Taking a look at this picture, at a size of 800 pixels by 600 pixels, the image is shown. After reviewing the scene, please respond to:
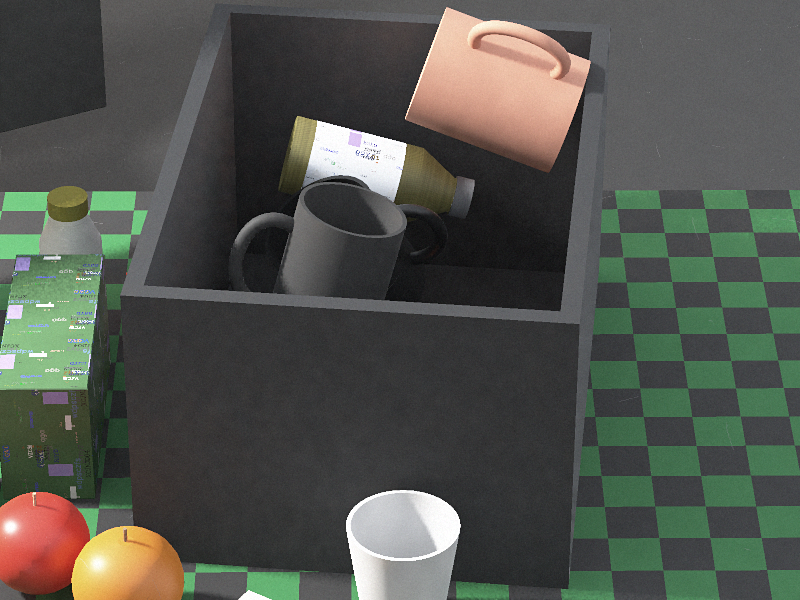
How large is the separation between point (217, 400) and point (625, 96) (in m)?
2.486

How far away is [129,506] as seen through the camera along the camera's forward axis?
2166 mm

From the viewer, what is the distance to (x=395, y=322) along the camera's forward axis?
1.982m

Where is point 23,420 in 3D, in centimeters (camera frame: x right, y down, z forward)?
(-26.3, 8.4, 213.2)

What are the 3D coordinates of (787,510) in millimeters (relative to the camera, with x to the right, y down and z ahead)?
(274, 149, 2164)

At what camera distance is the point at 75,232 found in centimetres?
226.7

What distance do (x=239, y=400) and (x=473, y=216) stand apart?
416 millimetres

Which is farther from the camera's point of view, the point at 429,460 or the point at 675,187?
the point at 675,187

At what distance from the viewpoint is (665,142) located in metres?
4.343

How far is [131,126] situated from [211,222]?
6.944 ft

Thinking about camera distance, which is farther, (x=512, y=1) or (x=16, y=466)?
(x=512, y=1)

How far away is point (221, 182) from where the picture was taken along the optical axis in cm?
232.0

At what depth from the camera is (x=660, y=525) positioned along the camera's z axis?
214.9 centimetres

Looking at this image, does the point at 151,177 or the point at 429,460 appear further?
the point at 151,177

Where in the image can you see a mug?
(499, 88)

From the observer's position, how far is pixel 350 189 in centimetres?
213.3

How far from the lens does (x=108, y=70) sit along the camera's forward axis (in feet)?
14.795

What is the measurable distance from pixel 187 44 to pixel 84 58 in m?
2.207
